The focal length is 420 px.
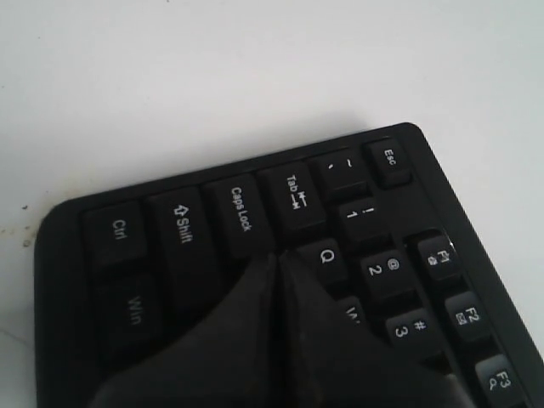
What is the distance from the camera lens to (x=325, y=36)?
0.199 m

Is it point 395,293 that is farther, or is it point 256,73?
point 256,73

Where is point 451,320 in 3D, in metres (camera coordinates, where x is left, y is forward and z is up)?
(-0.054, 0.127, -0.040)

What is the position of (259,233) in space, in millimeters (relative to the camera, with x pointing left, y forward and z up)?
(4, 132, -15)

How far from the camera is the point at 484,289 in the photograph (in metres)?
0.135

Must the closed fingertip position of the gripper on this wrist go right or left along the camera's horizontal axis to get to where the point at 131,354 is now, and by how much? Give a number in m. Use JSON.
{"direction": "left", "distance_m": 0.040}

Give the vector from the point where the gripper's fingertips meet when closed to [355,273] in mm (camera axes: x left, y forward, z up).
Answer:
(-25, 12, 7)

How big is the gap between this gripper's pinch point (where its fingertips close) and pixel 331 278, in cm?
2.0

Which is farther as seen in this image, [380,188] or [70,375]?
[380,188]

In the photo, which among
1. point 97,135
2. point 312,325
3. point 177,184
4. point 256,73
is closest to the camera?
point 312,325

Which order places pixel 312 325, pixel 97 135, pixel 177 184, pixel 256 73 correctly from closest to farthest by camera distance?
pixel 312 325 < pixel 177 184 < pixel 97 135 < pixel 256 73

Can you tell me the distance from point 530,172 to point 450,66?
61 mm

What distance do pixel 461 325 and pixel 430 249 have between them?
24mm

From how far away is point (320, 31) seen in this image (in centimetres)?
20.1

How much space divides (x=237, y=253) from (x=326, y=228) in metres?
0.031

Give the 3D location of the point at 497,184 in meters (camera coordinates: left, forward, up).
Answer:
(-0.095, 0.178, 0.001)

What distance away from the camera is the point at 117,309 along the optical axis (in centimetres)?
11.9

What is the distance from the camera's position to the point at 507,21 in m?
0.220

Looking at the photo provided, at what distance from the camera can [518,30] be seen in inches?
8.62

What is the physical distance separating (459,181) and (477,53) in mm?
74

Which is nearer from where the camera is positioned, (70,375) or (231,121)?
(70,375)

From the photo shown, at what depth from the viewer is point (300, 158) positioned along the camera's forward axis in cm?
14.9

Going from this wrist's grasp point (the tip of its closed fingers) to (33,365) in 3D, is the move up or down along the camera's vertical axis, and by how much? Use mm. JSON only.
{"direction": "down", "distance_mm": 20}

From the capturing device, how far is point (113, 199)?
0.135 m

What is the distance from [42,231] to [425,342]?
0.120 m

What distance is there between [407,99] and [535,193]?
0.219 feet

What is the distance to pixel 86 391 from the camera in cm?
11.3
